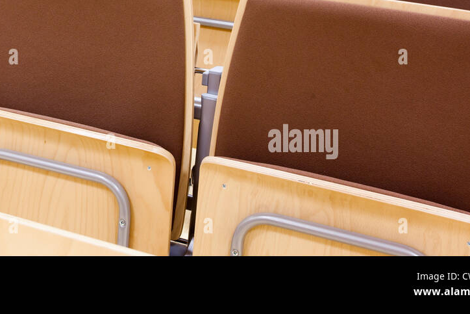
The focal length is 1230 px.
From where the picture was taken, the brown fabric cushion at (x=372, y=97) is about 1.8 meters away.
